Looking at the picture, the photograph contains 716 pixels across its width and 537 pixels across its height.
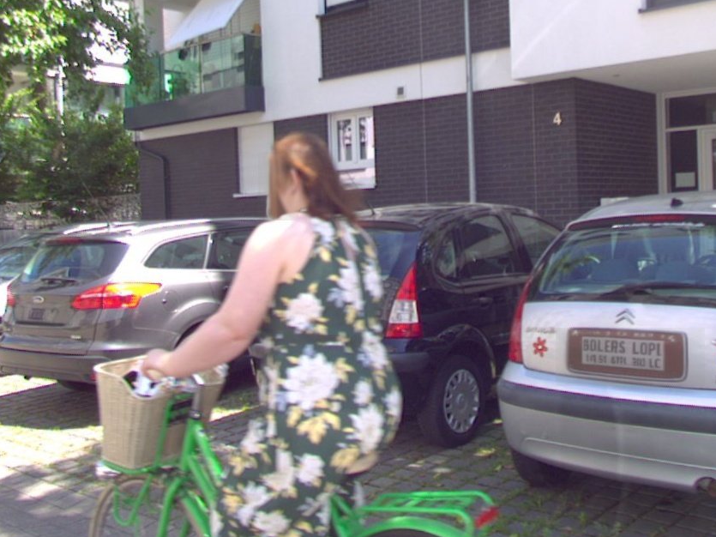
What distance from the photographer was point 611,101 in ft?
39.5

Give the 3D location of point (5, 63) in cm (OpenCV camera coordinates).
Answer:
(-453, -257, 1105)

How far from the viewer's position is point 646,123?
1289cm

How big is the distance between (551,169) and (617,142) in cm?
136

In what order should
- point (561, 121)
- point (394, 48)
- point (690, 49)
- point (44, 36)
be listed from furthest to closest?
point (394, 48) → point (561, 121) → point (44, 36) → point (690, 49)

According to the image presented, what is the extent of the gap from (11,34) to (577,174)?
7.37 meters

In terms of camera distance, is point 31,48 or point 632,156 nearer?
point 31,48

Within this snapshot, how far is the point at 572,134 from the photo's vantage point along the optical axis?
36.9 feet

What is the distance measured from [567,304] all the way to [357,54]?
10358mm

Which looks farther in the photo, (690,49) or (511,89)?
(511,89)

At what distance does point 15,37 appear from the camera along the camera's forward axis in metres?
10.2

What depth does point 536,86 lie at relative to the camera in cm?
1154

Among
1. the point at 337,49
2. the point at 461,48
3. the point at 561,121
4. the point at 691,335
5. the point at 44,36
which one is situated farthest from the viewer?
the point at 337,49

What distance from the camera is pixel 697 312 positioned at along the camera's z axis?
3609 mm

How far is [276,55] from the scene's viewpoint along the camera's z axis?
14887mm

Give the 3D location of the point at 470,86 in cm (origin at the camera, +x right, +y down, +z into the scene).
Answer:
(162, -254, 1207)

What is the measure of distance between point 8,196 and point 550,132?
17755 millimetres

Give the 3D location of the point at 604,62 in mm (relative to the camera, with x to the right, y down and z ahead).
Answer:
(3025, -2461, 10282)

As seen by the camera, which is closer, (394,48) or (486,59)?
(486,59)

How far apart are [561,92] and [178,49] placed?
34.2 ft

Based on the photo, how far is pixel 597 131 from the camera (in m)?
11.7

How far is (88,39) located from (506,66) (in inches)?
218

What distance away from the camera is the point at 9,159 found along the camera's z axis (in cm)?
2357
